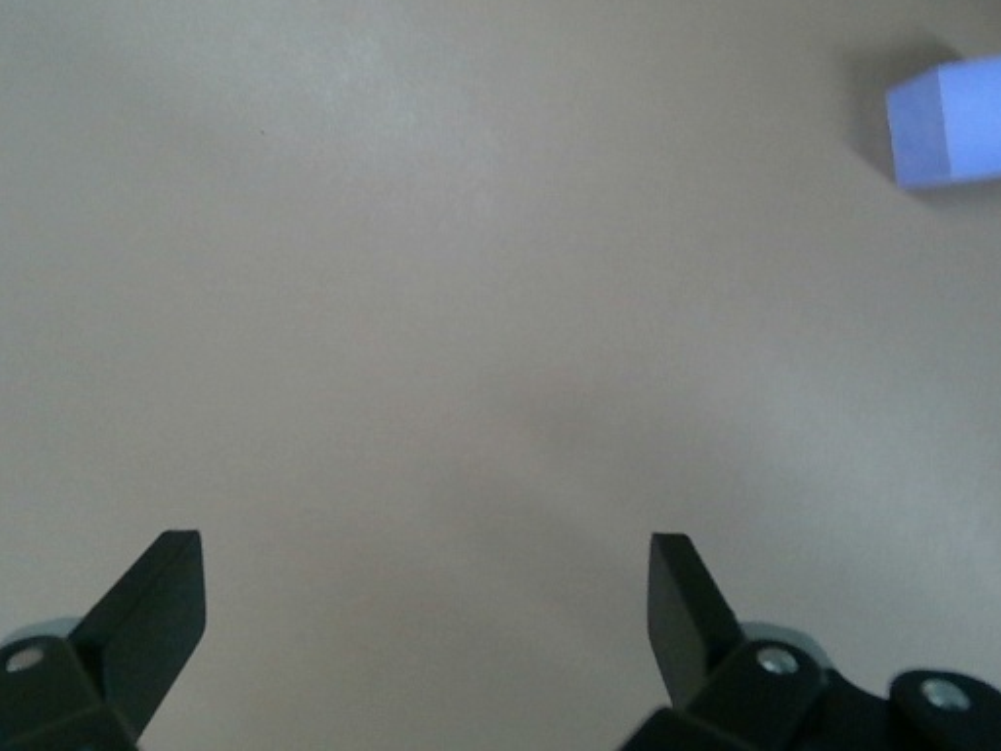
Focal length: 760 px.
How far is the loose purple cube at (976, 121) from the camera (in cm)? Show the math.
Actual size ≈ 6.4 cm
Edge pixels: (967, 61), (985, 179)
Size in the image = √((985 − 967)² + (179 − 61)²) = 119 px
Distance = focal length × actual size ÷ size in the image = 760 × 6.4 ÷ 119 = 40.9 cm
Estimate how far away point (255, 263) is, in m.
0.49
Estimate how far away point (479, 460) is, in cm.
48.8
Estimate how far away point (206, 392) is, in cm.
49.7
